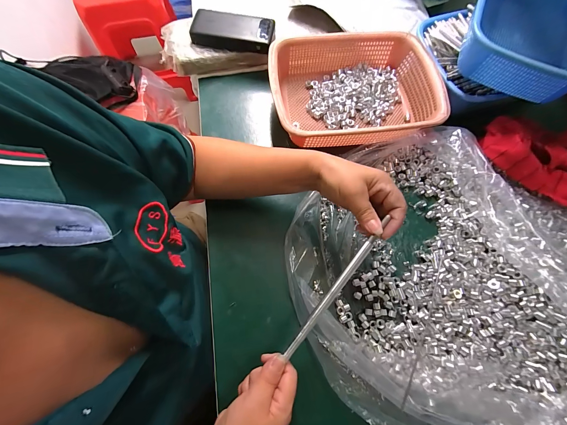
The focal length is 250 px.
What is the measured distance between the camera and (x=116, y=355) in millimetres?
190

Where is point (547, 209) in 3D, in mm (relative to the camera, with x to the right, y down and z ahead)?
(420, -4, 402)

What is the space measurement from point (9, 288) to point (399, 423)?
41.1 cm

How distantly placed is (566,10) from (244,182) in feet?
2.21

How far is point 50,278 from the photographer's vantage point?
147 millimetres

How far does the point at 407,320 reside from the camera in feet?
1.24

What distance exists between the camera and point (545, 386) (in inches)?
12.52

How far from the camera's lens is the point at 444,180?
0.44m

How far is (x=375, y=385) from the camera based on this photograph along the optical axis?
34.1 cm

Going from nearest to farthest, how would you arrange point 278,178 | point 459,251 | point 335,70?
point 278,178 < point 459,251 < point 335,70

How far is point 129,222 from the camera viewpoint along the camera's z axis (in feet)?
0.71

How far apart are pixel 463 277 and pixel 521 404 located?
0.524 feet

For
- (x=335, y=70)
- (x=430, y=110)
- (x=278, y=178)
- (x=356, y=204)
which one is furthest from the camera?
(x=335, y=70)

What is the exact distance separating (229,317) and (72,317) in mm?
236

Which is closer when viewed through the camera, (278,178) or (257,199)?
(278,178)

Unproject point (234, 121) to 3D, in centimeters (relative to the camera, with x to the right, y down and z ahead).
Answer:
(-9.4, -17.5, 48.6)

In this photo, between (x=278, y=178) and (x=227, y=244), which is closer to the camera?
(x=278, y=178)

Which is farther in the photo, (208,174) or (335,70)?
(335,70)

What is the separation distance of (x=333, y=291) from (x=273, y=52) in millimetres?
400

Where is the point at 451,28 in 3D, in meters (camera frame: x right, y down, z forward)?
(0.321, -0.353, 0.483)

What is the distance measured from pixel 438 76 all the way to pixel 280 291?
0.46 meters

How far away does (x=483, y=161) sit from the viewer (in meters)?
0.43

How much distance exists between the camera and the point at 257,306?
38.1 cm
